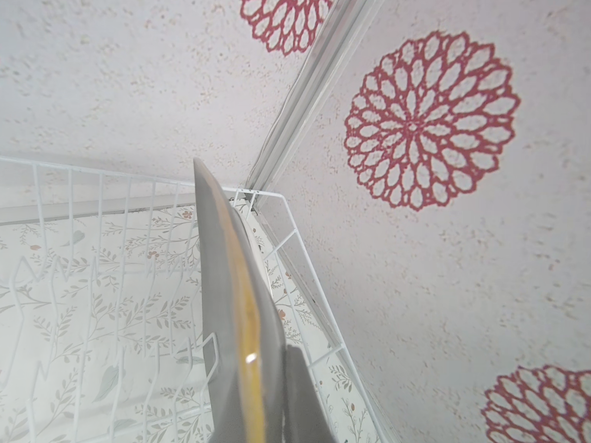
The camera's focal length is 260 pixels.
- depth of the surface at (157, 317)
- I'd say 0.301 m.
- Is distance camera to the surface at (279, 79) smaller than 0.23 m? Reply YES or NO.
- NO
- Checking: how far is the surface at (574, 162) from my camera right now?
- Close to 0.275 m.
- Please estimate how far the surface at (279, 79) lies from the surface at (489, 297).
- They're about 0.407 m apart.
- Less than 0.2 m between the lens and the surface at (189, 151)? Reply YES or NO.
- NO
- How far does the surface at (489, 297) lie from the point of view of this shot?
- Somewhere near 0.336 m.
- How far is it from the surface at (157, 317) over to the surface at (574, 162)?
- I'd say 0.463 m.
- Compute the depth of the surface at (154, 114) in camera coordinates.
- Its depth is about 0.340 m.
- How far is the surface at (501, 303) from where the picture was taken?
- Its depth is about 0.329 m.
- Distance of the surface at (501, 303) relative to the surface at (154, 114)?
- Estimated: 0.489 m.
